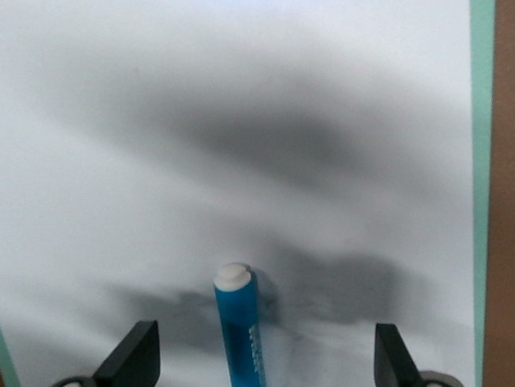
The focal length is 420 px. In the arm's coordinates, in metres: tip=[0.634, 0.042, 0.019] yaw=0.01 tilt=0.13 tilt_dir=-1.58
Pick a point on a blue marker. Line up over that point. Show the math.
Blue marker: pixel (243, 352)
Going straight down, the gripper lands at: (273, 311)
Offset right in the image ~ -0.012 m
Offset up in the image ~ -0.011 m
Image right, in the arm's axes = (cos(yaw), sin(yaw)) = (cos(0.01), sin(0.01)) = (1.000, 0.010)
Image up, in the arm's axes = (-sin(yaw), cos(yaw)) = (-0.010, 1.000)
Move = offset right * image right + offset up * image up = -0.012 * (1.000, 0.010) + (-0.011) * (-0.010, 1.000) = (-0.012, -0.011) m
New position = tip + move = (0.634, 0.042) + (-0.012, -0.011) = (0.622, 0.031) m
Distance to move = sqrt((-0.012)**2 + (-0.011)**2) = 0.016 m
Lined up already (within 0.02 m)? 0.016 < 0.02, so yes
